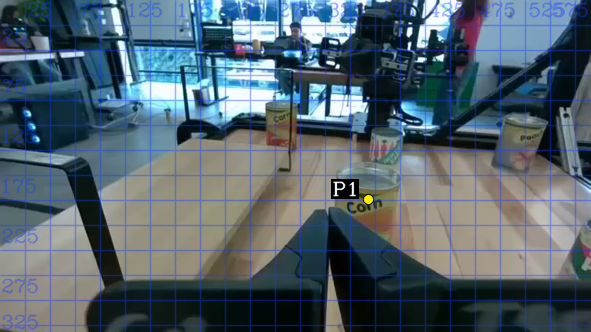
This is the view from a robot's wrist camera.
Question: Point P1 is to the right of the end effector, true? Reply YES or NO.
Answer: YES

